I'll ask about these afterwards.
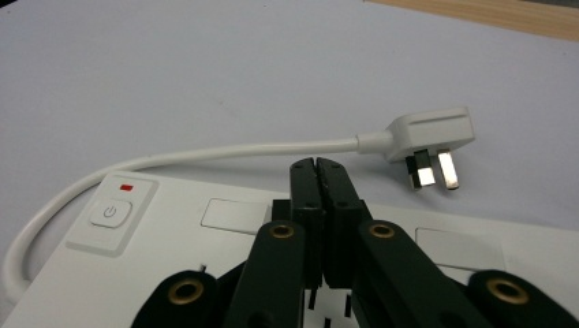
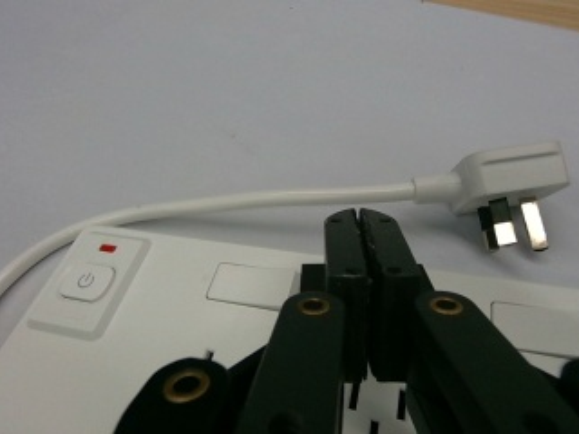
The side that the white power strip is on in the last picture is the left.
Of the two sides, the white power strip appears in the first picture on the left.
